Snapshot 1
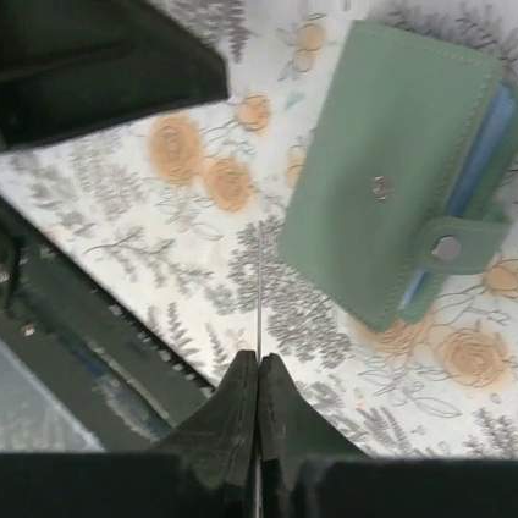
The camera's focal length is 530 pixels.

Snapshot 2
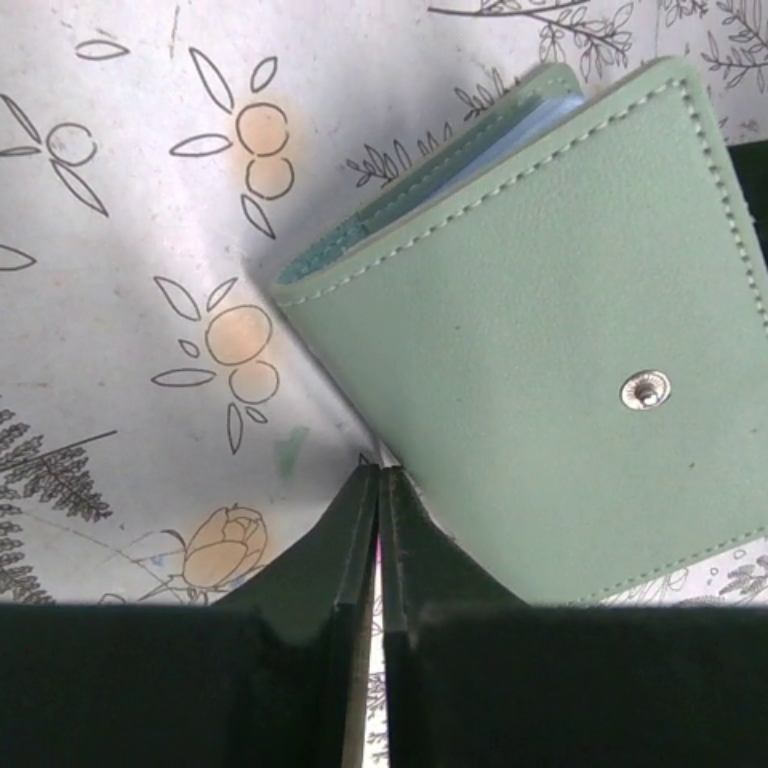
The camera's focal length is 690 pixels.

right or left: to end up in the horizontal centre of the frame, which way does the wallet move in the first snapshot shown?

left

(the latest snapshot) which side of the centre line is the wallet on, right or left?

right

